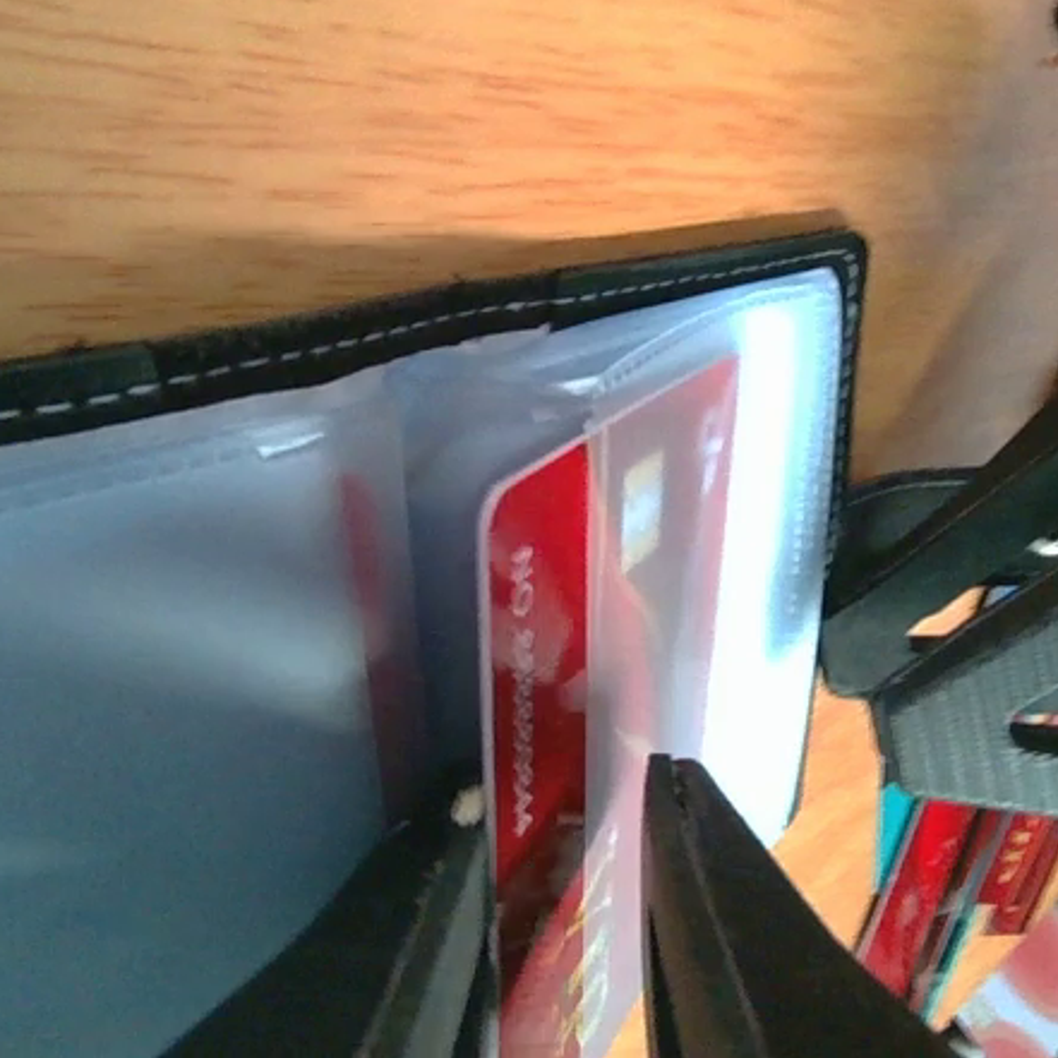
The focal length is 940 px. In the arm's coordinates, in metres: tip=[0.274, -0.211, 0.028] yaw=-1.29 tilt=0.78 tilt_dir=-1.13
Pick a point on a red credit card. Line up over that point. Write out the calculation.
Red credit card: pixel (545, 677)
Where the gripper would land: (571, 810)
Offset right in the image ≈ -0.003 m
Offset up in the image ≈ 0.018 m
Image right, in the arm's axes = (cos(yaw), sin(yaw)) = (cos(-1.29), sin(-1.29)) = (0.277, -0.961)
Image up, in the arm's axes = (-sin(yaw), cos(yaw)) = (0.961, 0.277)
Move = offset right × image right + offset up × image up = -0.003 × (0.277, -0.961) + 0.018 × (0.961, 0.277) = (0.016, 0.008) m
Target = tip + move = (0.274, -0.211) + (0.016, 0.008) = (0.290, -0.203) m
Length of the move = √(0.016² + 0.008²) = 0.018 m
Lined up already (within 0.02 m)? 0.018 < 0.02, so yes
